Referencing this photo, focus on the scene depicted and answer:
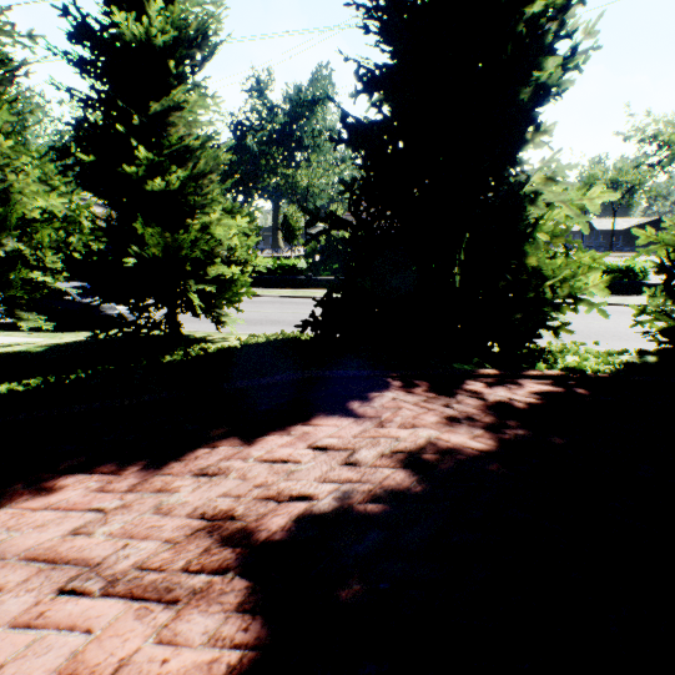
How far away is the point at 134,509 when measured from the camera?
244 cm

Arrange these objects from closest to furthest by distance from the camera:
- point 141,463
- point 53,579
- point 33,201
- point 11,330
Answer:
1. point 53,579
2. point 141,463
3. point 33,201
4. point 11,330

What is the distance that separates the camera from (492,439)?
3.33 meters

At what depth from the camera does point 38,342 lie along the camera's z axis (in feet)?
31.3

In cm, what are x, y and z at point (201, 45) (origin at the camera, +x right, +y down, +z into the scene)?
(-263, -566, 744)

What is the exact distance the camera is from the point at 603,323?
1513 cm

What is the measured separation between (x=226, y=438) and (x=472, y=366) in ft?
11.2

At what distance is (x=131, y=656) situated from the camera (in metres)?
1.61

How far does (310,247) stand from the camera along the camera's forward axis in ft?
24.9

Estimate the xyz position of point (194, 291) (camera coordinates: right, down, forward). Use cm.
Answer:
(-283, -92, 786)

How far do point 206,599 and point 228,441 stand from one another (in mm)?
1451

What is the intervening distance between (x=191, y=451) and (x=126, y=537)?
0.89 meters

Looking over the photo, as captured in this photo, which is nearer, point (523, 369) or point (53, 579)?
point (53, 579)

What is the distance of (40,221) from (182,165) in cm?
521

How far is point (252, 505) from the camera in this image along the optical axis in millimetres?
2470

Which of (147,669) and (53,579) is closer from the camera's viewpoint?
(147,669)

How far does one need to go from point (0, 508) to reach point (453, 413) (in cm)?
341

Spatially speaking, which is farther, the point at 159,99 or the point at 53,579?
the point at 159,99

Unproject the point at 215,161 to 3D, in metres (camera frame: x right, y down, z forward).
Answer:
(-2.42, -3.50, 7.75)

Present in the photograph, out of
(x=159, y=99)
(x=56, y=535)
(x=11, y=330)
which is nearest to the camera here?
(x=56, y=535)

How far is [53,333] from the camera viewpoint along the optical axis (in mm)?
13885

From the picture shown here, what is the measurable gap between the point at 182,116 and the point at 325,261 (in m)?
3.99

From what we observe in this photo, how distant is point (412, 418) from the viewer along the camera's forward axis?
361 cm
